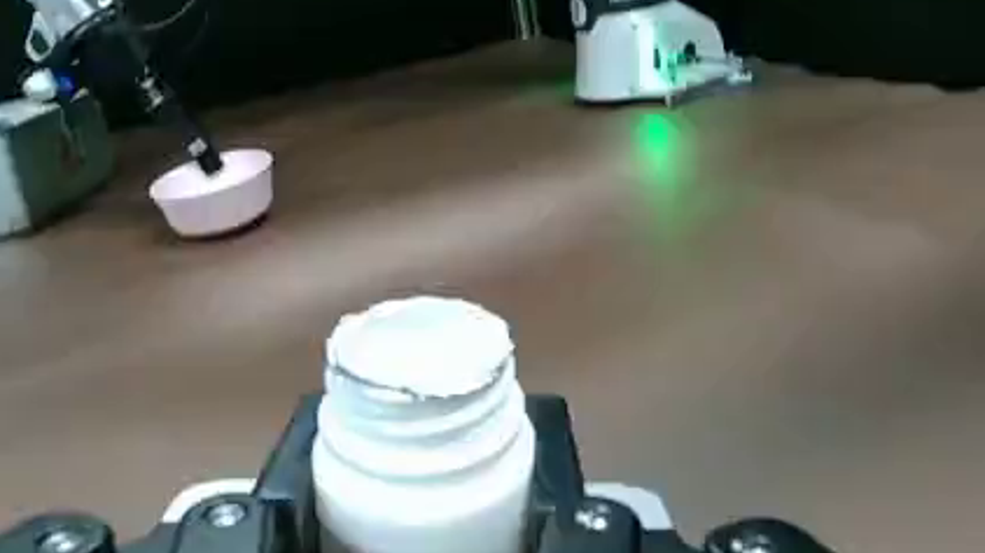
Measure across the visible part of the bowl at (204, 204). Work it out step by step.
Real span ≈ 10.8 cm
Edges: (162, 211), (271, 179)
Span in pixels = sqrt((271 - 162)^2 + (211 - 179)^2) = 114 px
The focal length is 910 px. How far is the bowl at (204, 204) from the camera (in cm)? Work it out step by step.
Depth = focal length * real span / span in pixels = 910 * 10.8 / 114 = 86.2 cm
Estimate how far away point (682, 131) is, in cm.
95.8
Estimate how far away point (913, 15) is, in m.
0.967
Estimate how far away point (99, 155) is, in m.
1.179
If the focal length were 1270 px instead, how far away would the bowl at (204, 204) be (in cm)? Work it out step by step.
Depth = focal length * real span / span in pixels = 1270 * 10.8 / 114 = 120.3 cm
